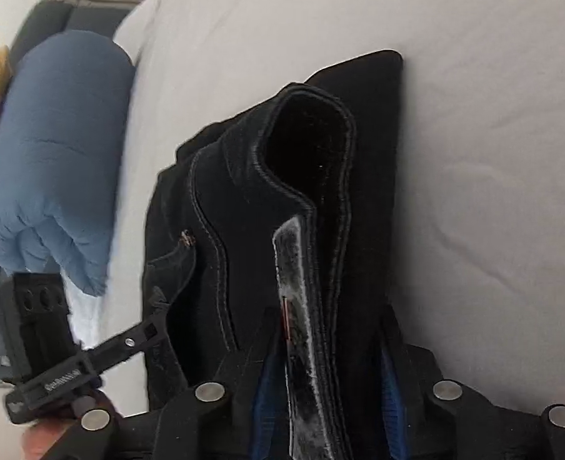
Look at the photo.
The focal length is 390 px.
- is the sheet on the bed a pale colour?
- yes, it's pale
- Next, the distance between the rolled blue duvet near (57, 154) and pixel (63, 212).
- around 170 millimeters
- what is distance of pixel (63, 212) to the camera
- around 947 millimeters
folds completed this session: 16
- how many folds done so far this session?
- 16 folds
- Estimate the distance from the camera to the rolled blue duvet near (57, 154).
- around 961 millimeters
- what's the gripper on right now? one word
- jeans
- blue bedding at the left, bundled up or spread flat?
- bundled up
